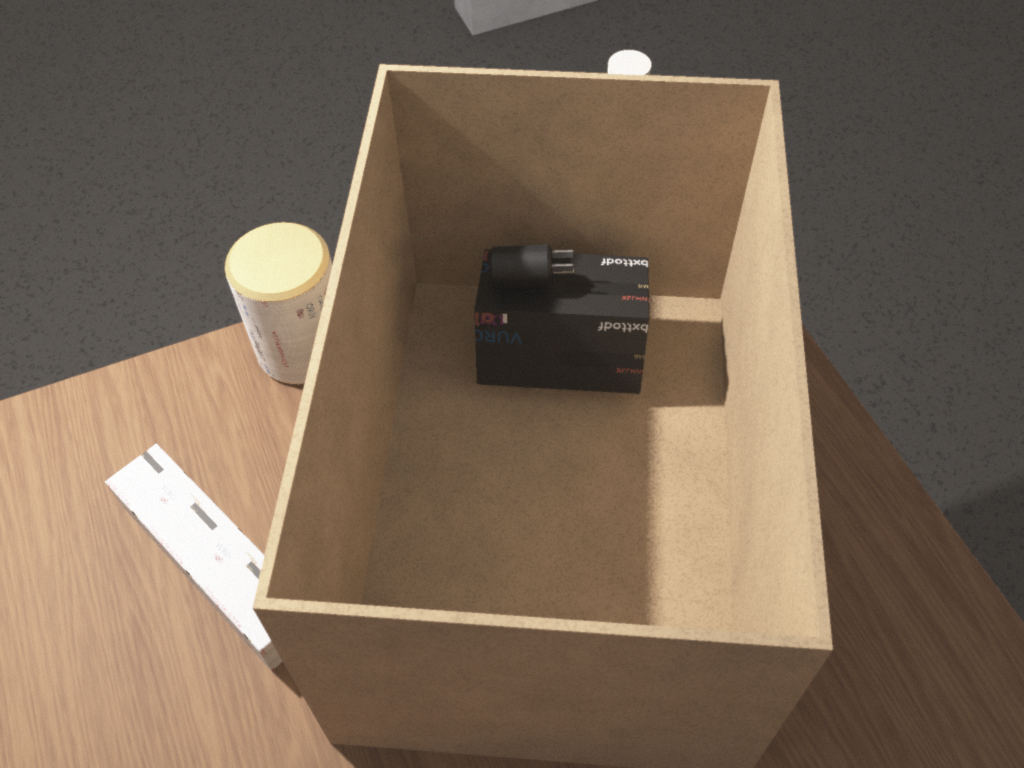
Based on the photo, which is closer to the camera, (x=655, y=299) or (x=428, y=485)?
(x=428, y=485)

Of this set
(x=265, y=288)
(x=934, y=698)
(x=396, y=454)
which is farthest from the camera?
(x=396, y=454)

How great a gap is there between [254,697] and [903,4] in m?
2.06

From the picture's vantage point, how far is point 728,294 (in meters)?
0.80

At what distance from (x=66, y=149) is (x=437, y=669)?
5.785ft

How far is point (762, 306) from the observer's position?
0.65 meters

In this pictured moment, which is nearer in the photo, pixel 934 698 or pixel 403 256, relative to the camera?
pixel 934 698

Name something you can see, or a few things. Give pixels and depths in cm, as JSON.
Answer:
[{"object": "box", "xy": [566, 328], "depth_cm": 73.9}]

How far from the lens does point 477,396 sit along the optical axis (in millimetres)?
796

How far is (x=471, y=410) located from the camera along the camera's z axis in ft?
2.59

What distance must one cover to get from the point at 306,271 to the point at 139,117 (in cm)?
148.2

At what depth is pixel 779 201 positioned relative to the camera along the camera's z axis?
614mm

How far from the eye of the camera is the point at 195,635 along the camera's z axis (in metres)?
0.69

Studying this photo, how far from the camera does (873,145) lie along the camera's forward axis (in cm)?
194.2

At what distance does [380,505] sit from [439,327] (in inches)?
6.47

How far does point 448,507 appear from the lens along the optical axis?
2.436 feet

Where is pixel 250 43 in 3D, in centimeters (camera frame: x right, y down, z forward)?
(-54.0, -70.3, 214.2)

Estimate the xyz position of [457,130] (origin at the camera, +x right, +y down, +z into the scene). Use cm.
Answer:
(-3.8, -17.6, 72.0)
